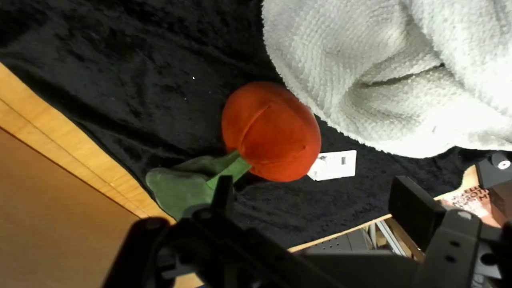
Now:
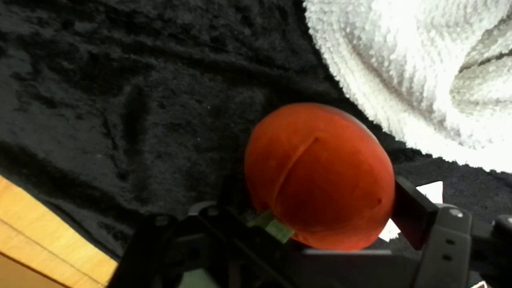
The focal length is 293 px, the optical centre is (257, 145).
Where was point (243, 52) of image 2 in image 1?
[220, 43]
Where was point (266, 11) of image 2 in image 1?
[238, 17]
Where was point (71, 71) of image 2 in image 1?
[96, 39]
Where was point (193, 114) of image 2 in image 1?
[181, 80]
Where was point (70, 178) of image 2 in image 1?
[92, 111]
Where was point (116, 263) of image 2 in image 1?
[120, 171]
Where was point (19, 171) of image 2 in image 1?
[57, 102]
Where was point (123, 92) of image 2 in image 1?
[133, 60]
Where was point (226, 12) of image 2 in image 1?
[210, 13]
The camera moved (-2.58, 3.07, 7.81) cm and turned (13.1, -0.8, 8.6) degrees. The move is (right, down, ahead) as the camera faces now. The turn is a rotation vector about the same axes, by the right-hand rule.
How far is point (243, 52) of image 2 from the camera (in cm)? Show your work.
Match in image 1: (220, 43)
Lens distortion: small
With the camera's turn undone = (220, 43) rotated by (-13.1, 0.8, -8.6) degrees = (217, 120)
Shift in y = 120 − 52 = 68 px
Pixels from centre = 120 − 145 = -25 px
Depth = (focal length × move down − pixels from centre × move ahead) / shift = (293 × 3.07 − (-25) × 7.81) / 68 = (899.51 − (-195.25)) / 68 = 1094.76 / 68 = 16.1 cm
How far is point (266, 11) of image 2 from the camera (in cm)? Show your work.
Match in image 1: (238, 17)
Lens distortion: small
With the camera's turn undone = (238, 17) rotated by (-13.1, 0.8, -8.6) degrees = (230, 94)
Shift in y = 94 − 11 = 83 px
Pixels from centre = 94 − 145 = -51 px
Depth = (focal length × move down − pixels from centre × move ahead) / shift = (293 × 3.07 − (-51) × 7.81) / 83 = (899.51 − (-398.31)) / 83 = 1297.82 / 83 = 15.6 cm
